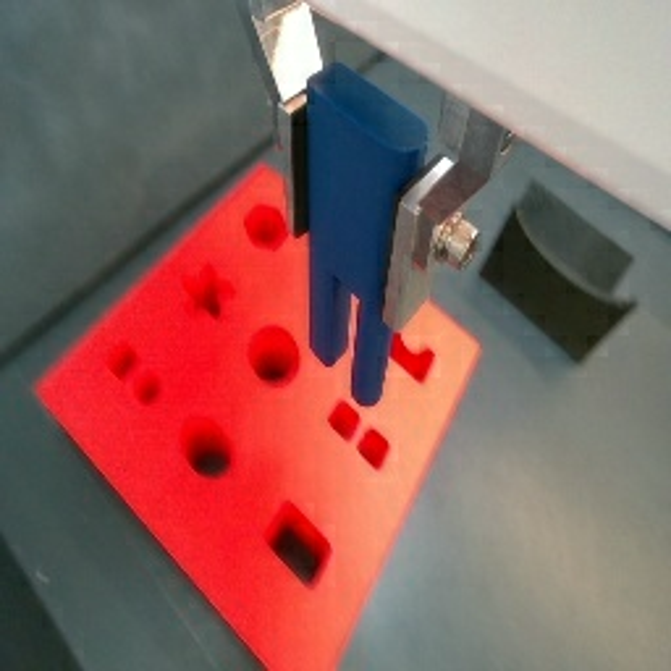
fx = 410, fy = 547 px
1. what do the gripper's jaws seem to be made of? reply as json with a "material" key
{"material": "metal"}
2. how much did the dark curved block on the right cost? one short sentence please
i can't tell its price from a photo.
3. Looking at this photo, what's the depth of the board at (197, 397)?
I'd estimate 28.1 cm.
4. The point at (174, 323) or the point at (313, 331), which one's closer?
That would be the point at (313, 331).
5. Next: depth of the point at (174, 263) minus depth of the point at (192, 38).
Looks like -7.0 cm.
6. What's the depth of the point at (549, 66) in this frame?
About 6.2 cm from the camera.
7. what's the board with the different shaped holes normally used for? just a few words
fitting matching pegs into holes
